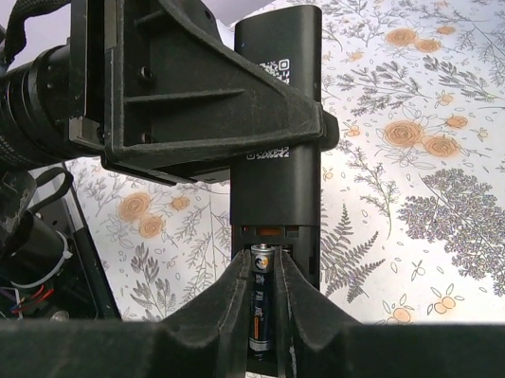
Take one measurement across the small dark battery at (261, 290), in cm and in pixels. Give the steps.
True span ≈ 4.0 cm
Edge pixels: (261, 352), (262, 243)
Apparent span = √((262 − 261)² + (352 − 243)²) = 109 px
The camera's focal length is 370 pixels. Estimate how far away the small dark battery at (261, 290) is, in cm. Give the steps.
Depth = focal length × true span ÷ apparent span = 370 × 4.0 ÷ 109 = 13.6 cm
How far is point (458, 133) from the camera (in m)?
0.376
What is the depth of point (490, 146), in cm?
35.8
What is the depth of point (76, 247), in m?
0.394
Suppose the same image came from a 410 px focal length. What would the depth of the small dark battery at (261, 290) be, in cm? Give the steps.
Depth = focal length × true span ÷ apparent span = 410 × 4.0 ÷ 109 = 15.0 cm
